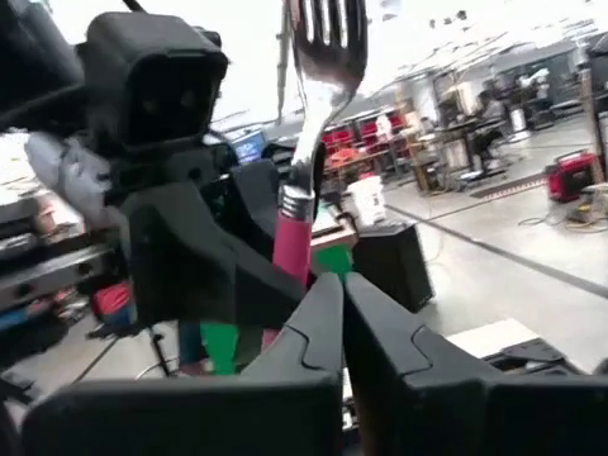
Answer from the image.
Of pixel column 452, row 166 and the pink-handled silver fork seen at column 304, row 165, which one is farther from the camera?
pixel column 452, row 166
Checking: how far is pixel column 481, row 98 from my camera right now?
about 534.1 centimeters
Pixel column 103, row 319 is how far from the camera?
about 233.1 centimeters
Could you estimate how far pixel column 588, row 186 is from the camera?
about 391.9 centimeters
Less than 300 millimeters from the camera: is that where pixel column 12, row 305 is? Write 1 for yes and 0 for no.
1
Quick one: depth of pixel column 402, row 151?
about 558.4 centimeters
